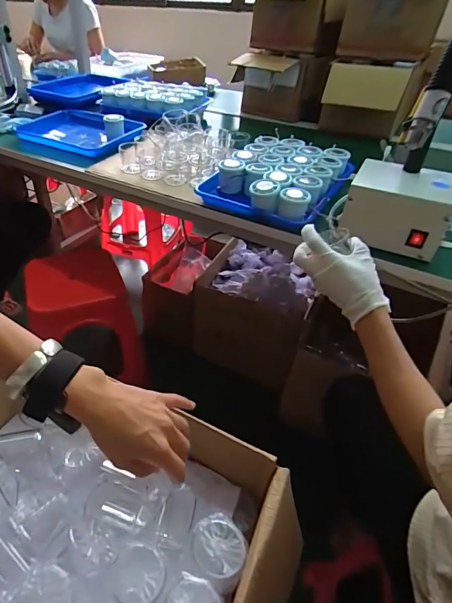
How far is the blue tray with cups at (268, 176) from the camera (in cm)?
83.1
